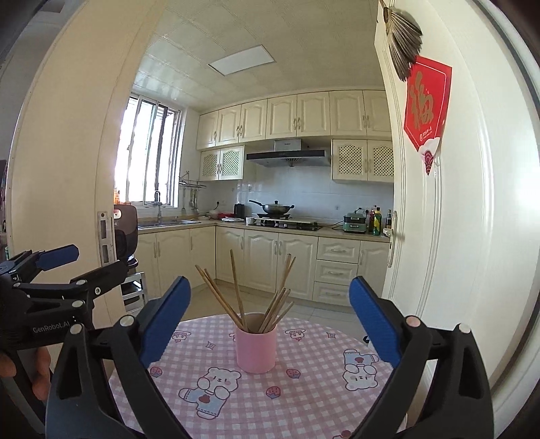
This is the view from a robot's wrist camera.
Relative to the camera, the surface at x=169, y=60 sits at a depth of 1.35 metres.
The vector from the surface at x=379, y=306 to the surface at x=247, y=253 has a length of 2.23 metres.
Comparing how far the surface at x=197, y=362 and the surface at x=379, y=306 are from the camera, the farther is the surface at x=197, y=362.
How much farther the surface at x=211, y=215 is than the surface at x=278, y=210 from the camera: 0.57 metres.
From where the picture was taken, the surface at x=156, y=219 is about 2.19 metres away.
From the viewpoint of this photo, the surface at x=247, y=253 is 2.27 metres away.
